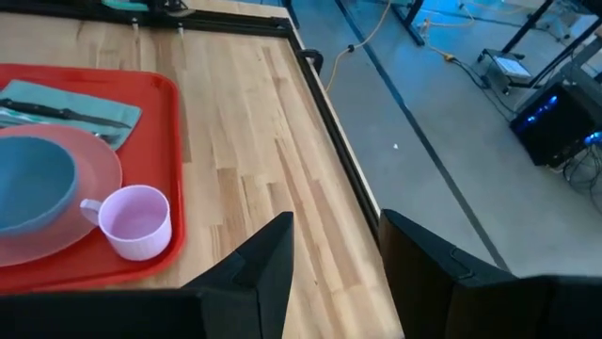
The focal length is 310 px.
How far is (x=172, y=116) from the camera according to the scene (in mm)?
610

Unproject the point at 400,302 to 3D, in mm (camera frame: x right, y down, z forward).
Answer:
(27, 38, 86)

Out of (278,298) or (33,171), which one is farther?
(33,171)

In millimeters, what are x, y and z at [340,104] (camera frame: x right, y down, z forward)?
(262, -504, 2324)

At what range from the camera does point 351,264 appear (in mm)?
548

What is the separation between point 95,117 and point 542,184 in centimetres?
294.1

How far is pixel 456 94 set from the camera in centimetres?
287.5

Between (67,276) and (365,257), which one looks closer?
(67,276)

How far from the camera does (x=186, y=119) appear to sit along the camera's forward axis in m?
0.638

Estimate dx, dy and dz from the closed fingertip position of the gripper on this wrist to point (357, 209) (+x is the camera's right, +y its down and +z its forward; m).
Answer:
(0.094, 0.061, 0.514)

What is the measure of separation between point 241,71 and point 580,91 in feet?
9.255

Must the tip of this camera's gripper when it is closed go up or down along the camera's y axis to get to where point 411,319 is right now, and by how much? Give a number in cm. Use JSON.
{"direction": "down", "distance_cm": 2.0}

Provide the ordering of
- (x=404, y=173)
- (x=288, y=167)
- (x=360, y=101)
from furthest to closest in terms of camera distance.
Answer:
(x=360, y=101) > (x=404, y=173) > (x=288, y=167)

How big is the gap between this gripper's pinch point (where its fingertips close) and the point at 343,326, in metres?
0.440

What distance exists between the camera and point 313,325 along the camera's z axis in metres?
0.471

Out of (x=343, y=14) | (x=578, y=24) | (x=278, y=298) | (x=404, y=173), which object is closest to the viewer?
(x=278, y=298)

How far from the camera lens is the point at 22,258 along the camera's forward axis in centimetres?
39.5

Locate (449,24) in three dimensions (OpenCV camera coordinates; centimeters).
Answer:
(177.5, -182.0, 376.7)

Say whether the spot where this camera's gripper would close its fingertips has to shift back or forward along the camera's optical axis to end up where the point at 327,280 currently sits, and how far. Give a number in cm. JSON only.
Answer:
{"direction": "forward", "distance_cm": 40.9}

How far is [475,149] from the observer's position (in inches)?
96.26

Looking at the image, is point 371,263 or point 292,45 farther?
point 292,45

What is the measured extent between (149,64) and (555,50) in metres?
4.985

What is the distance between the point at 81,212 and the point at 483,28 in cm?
481.5

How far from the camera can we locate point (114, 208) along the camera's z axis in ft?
1.378

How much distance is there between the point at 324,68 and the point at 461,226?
1.599 m

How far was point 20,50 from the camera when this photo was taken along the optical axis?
0.619 m

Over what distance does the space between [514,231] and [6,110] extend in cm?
247.6
